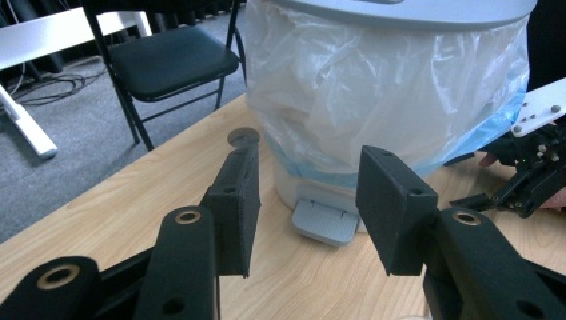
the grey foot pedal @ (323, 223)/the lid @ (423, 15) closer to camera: the lid
